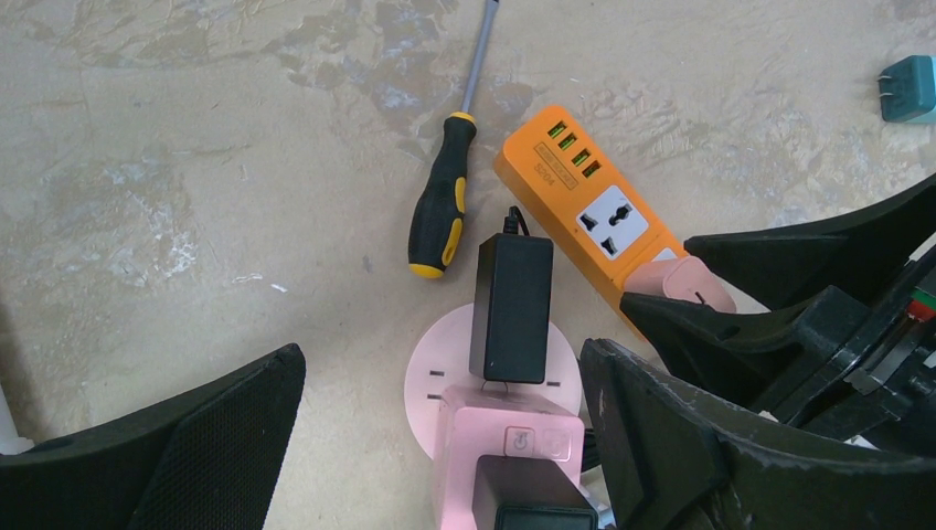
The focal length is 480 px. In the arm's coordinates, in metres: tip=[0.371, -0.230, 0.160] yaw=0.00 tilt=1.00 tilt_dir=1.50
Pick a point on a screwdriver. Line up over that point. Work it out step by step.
Screwdriver: at (437, 225)
Where the gripper would land: (434, 345)
Gap right in the image ≈ 0.000 m
Gap up in the image ≈ 0.066 m
Image right, in the arm's axes = (cos(yaw), sin(yaw)) = (cos(0.00), sin(0.00)) = (1.000, 0.000)
Image up, in the arm's axes = (-sin(yaw), cos(yaw)) = (0.000, 1.000)
Move = gap right × image right + gap up × image up = 0.000 × (1.000, 0.000) + 0.066 × (0.000, 1.000) = (0.000, 0.066) m
New position = tip + move = (0.371, -0.230) + (0.000, 0.066) = (0.371, -0.164) m
Length of the move = √(0.000² + 0.066²) = 0.066 m
Lined up before the move (within 0.02 m)? 0.066 ≥ 0.02, so no
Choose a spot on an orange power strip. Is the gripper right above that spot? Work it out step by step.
Orange power strip: at (554, 168)
Where the gripper would land: (434, 345)
Gap right in the image ≈ 0.068 m
Gap up in the image ≈ 0.103 m
Image right, in the arm's axes = (cos(yaw), sin(yaw)) = (cos(0.00), sin(0.00)) = (1.000, 0.000)
Image up, in the arm's axes = (-sin(yaw), cos(yaw)) = (0.000, 1.000)
Move = gap right × image right + gap up × image up = 0.068 × (1.000, 0.000) + 0.103 × (0.000, 1.000) = (0.068, 0.103) m
New position = tip + move = (0.371, -0.230) + (0.068, 0.103) = (0.439, -0.127) m
Length of the move = √(0.068² + 0.103²) = 0.123 m
Lined up (within 0.02 m)? 0.123 ≥ 0.02, so no
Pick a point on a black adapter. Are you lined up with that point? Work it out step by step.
Black adapter: at (514, 256)
Where the gripper would land: (434, 345)
Gap right in the image ≈ 0.035 m
Gap up in the image ≈ 0.042 m
Image right, in the arm's axes = (cos(yaw), sin(yaw)) = (cos(0.00), sin(0.00)) = (1.000, 0.000)
Image up, in the arm's axes = (-sin(yaw), cos(yaw)) = (0.000, 1.000)
Move = gap right × image right + gap up × image up = 0.035 × (1.000, 0.000) + 0.042 × (0.000, 1.000) = (0.035, 0.042) m
New position = tip + move = (0.371, -0.230) + (0.035, 0.042) = (0.406, -0.188) m
Length of the move = √(0.035² + 0.042²) = 0.055 m
Lined up (within 0.02 m)? 0.055 ≥ 0.02, so no
